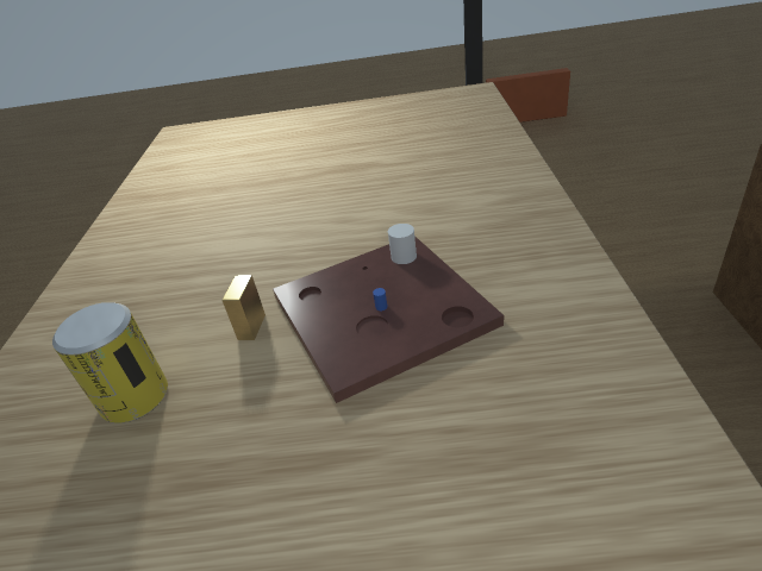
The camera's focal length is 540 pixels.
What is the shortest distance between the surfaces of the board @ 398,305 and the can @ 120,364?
0.15 m

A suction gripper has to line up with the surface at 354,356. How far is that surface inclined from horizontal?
0°

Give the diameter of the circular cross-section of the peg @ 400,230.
0.03 m

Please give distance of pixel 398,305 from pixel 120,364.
0.30 m

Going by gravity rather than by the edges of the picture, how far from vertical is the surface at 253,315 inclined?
0°

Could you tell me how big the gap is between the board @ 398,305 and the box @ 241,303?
0.02 m

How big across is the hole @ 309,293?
0.03 m

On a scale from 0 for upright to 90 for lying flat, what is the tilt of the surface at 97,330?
90°

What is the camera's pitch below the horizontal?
38°

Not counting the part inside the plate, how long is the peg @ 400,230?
0.04 m

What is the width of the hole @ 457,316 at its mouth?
0.04 m

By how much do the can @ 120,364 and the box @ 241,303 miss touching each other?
0.09 m

